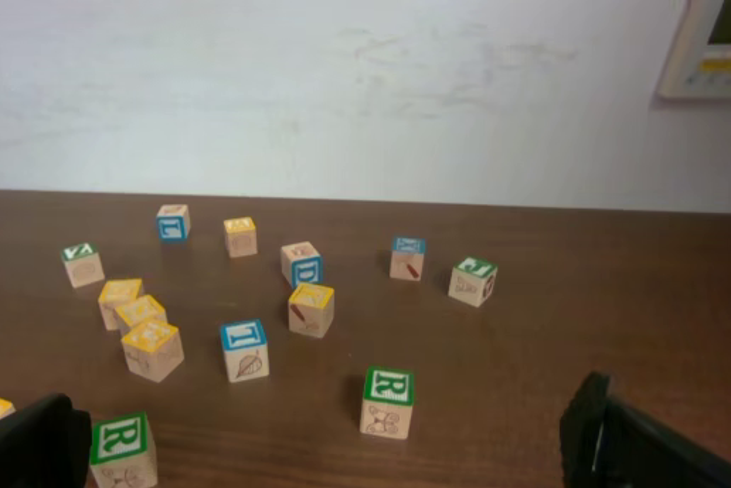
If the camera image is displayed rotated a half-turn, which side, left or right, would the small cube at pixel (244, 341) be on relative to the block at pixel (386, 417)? Right
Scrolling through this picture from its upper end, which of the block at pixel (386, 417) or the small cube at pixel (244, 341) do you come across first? The small cube
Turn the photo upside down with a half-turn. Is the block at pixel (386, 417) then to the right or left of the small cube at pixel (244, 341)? Left
